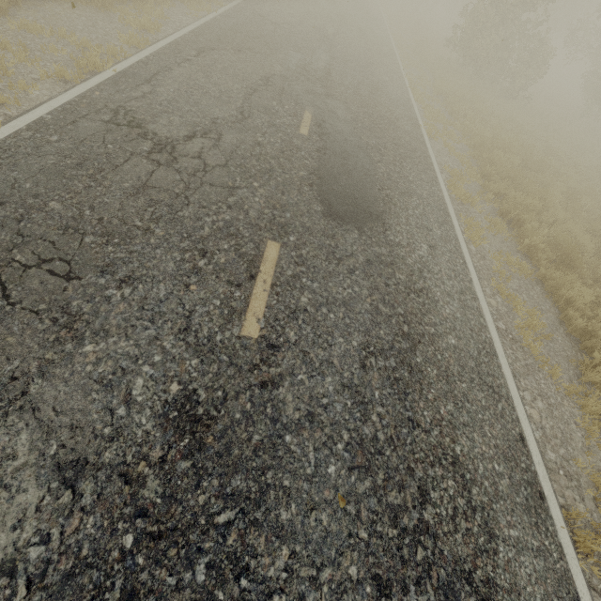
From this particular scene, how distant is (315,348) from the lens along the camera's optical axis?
10.7 ft

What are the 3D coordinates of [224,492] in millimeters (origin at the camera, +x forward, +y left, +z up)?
(2258, 568, -1443)

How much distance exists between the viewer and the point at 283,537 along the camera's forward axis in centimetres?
222

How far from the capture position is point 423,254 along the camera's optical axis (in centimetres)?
518

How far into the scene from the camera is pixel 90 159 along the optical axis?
3926 mm

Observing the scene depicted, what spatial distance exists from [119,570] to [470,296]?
5.34 metres

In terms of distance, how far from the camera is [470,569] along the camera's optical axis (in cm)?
255

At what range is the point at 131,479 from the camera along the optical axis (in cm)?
213

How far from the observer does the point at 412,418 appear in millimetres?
3199

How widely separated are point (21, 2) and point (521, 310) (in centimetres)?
1179

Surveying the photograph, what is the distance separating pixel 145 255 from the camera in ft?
10.7

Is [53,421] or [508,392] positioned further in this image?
[508,392]

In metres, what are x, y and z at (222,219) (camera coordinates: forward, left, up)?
(3.98, 1.04, 1.08)

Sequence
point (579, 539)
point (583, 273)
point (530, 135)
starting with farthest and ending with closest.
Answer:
point (530, 135) → point (583, 273) → point (579, 539)

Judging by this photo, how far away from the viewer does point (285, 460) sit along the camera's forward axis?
2.53 metres

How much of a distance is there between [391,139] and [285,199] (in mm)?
4897

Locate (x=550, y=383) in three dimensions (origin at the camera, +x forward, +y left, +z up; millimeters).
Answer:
(4641, -3865, -1283)

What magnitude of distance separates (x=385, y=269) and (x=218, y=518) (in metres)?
3.63

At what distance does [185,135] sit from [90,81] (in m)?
1.99

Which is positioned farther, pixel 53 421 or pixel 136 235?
pixel 136 235

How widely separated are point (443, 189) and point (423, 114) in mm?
5756

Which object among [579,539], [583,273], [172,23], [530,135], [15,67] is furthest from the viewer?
[530,135]

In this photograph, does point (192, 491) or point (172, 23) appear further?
point (172, 23)
